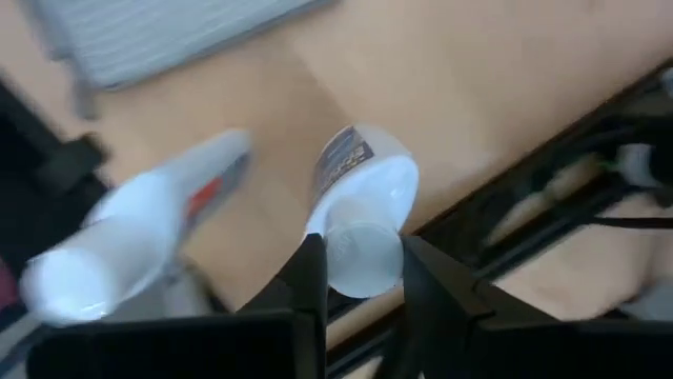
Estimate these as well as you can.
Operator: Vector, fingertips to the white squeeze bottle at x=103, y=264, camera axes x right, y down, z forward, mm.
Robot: -88, 5, 2
